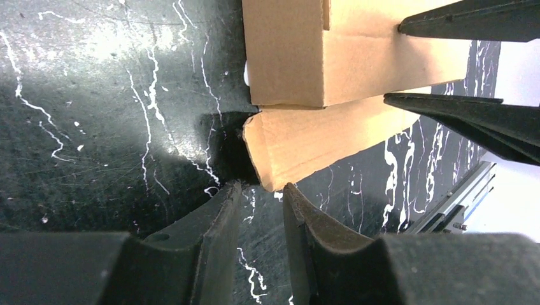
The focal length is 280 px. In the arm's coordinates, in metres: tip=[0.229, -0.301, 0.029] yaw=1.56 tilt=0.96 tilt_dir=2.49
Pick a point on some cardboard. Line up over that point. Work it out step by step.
Cardboard: at (330, 54)
Spot straight below the gripper: (245, 182)
Gap right in the image ~ 0.005 m
Gap up in the image ~ 0.064 m
Image right, in the arm's axes = (cos(yaw), sin(yaw)) = (cos(1.56), sin(1.56)) = (0.011, 1.000)
Image up, in the arm's axes = (-sin(yaw), cos(yaw)) = (-1.000, 0.011)
Move = gap right * image right + gap up * image up = 0.005 * (0.011, 1.000) + 0.064 * (-1.000, 0.011) = (-0.064, 0.006) m
New position = tip + move = (0.229, -0.301) + (-0.064, 0.006) = (0.165, -0.295) m
Distance to move = sqrt((-0.064)**2 + 0.006**2) = 0.064 m
Already lined up (within 0.02 m)? 0.064 >= 0.02, so no
